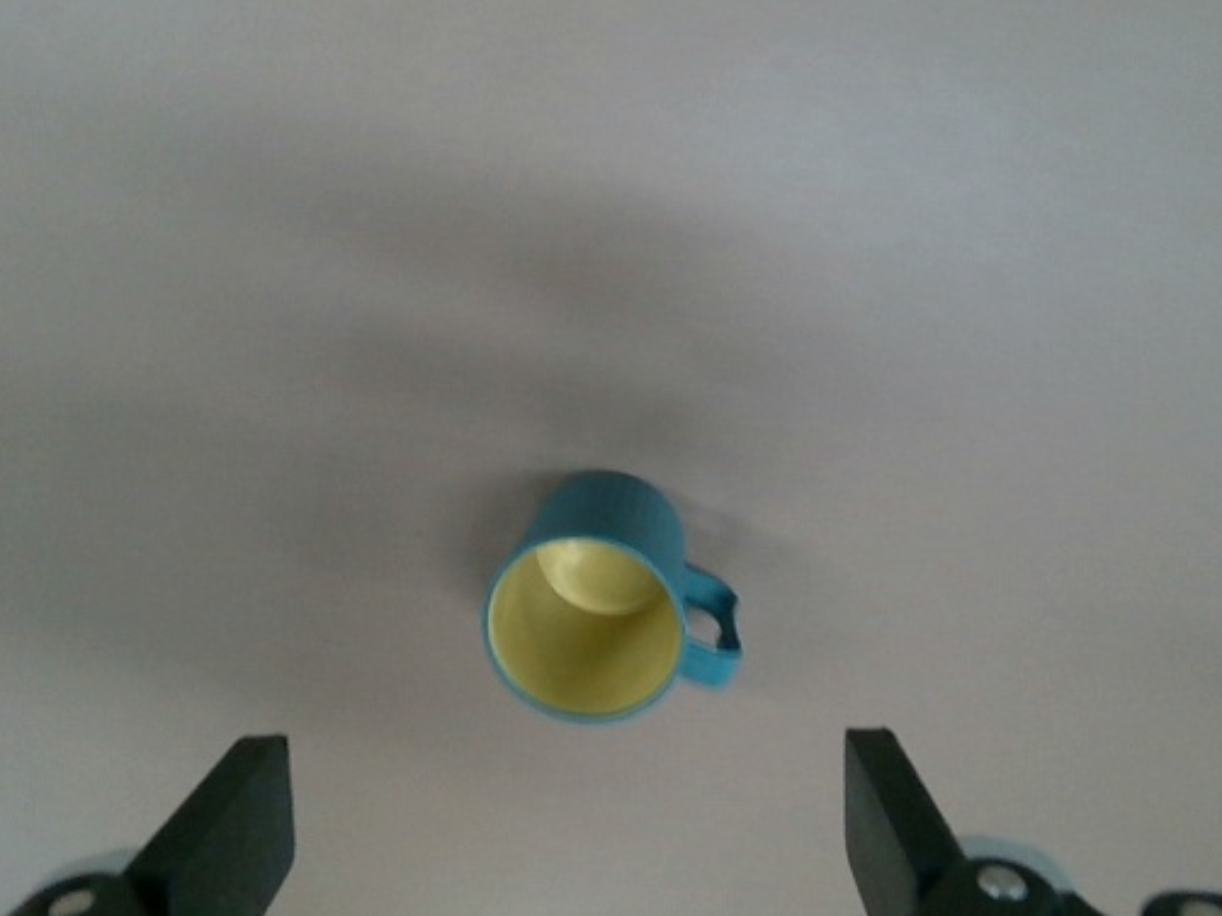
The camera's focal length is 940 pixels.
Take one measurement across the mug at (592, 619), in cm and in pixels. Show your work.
Actual size ~ 9.0 cm
Edges: (506, 680), (683, 555)
Size in pixels = sqrt((683 - 506)**2 + (680 - 555)**2) = 217 px
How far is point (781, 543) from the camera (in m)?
0.45
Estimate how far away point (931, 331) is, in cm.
42.4
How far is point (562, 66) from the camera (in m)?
0.41
